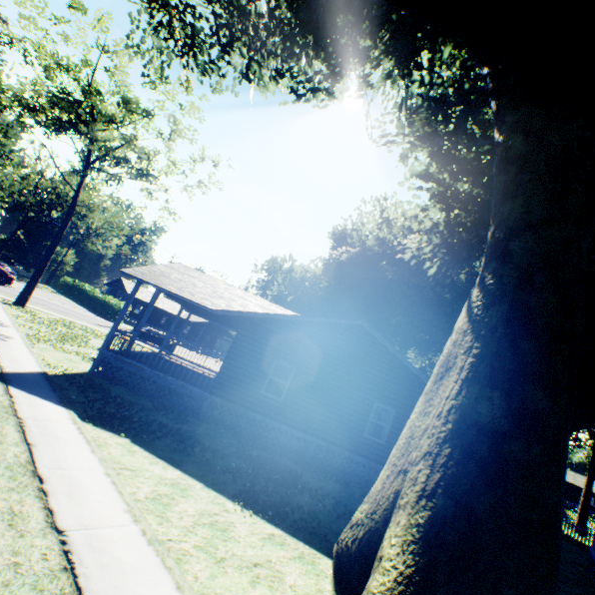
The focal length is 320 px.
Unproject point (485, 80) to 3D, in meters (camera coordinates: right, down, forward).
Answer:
(5.55, -6.38, 9.40)

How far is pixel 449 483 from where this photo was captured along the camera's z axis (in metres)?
4.68

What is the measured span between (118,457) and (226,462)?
3435mm

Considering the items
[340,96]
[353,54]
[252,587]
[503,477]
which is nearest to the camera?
[503,477]

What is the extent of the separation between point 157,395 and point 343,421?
8.25 meters

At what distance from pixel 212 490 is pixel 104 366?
9.79 m

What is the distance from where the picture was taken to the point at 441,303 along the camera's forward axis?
2625 cm

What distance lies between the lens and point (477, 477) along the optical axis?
4668mm

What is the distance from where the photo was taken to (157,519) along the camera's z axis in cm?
579

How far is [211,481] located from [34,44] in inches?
1074

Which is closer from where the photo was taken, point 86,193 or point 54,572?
point 54,572

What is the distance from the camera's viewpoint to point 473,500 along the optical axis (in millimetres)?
4564

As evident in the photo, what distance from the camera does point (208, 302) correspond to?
14640mm

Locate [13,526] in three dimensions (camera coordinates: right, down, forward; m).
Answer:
(-3.76, 3.05, 4.27)

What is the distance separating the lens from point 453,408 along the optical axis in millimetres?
5415

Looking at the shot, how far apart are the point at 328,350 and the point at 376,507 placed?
29.7 ft

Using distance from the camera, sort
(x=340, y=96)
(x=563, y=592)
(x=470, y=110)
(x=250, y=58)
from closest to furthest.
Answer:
(x=563, y=592)
(x=470, y=110)
(x=340, y=96)
(x=250, y=58)

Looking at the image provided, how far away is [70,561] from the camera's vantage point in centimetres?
409

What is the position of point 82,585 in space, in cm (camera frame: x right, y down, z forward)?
(-258, 346, 383)

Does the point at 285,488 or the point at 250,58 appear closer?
the point at 285,488

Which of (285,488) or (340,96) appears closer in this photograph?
(285,488)

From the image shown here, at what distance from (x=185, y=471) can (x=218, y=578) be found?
3.60m

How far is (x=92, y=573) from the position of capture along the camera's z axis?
404cm
